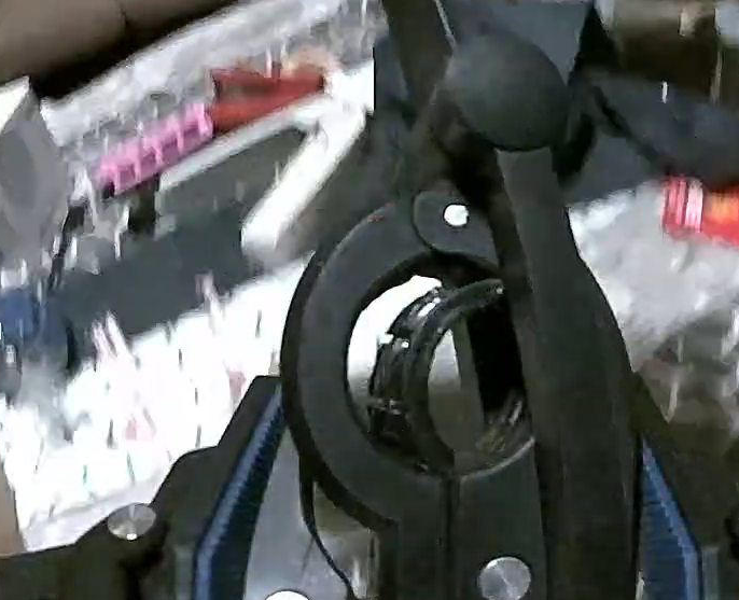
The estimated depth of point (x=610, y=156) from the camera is 41cm.
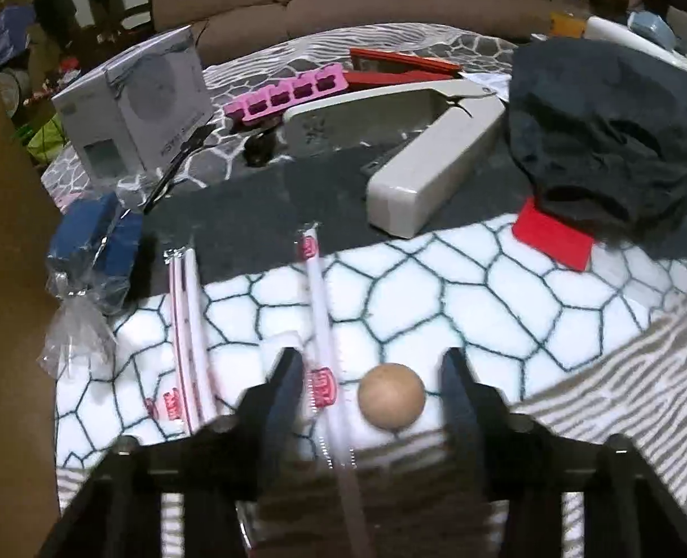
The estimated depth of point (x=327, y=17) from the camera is 77cm.
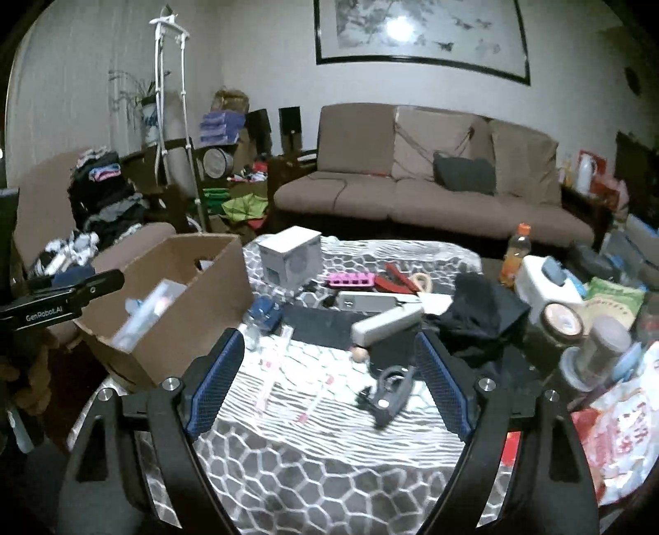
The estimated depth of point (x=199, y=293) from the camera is 32cm.
